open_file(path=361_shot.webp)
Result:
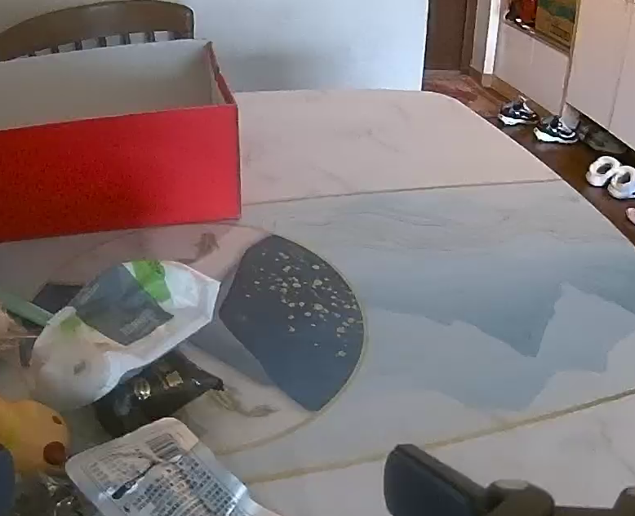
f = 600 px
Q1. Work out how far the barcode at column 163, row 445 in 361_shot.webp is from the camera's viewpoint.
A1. Roughly 30.1 centimeters from the viewpoint.

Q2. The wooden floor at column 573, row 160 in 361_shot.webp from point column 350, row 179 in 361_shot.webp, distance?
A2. 231.9 centimeters

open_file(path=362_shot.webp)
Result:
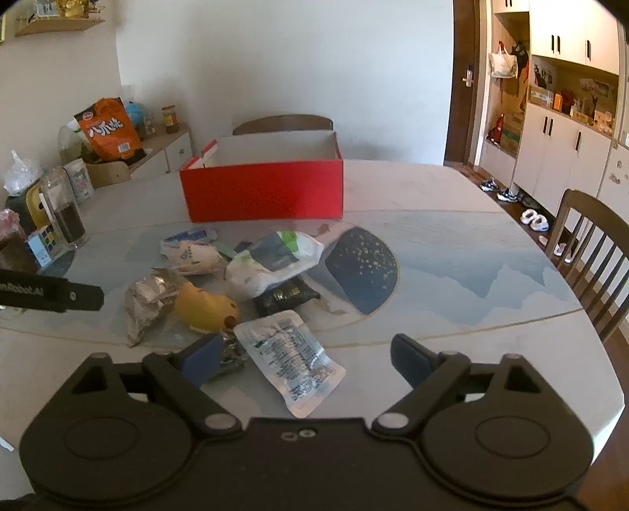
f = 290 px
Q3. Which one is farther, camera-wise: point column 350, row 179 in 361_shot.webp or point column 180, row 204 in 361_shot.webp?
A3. It would be point column 350, row 179 in 361_shot.webp.

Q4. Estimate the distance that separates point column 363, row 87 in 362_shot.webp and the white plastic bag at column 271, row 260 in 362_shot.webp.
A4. Around 119.2 centimeters, point to point.

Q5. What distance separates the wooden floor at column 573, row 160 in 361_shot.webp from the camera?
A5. That's 258.7 centimeters.

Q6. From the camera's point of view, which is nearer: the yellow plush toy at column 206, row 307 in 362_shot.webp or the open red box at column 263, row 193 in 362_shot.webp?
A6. That would be the yellow plush toy.

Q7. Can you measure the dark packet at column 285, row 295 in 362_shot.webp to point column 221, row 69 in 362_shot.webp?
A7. About 125.7 centimeters, straight-line.

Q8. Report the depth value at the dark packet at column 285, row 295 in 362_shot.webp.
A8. I'd say 32.5 centimeters.

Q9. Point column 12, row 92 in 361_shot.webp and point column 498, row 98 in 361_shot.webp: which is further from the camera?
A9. Point column 498, row 98 in 361_shot.webp, it's more distant.

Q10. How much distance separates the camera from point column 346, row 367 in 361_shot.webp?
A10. Close to 39.2 centimeters.

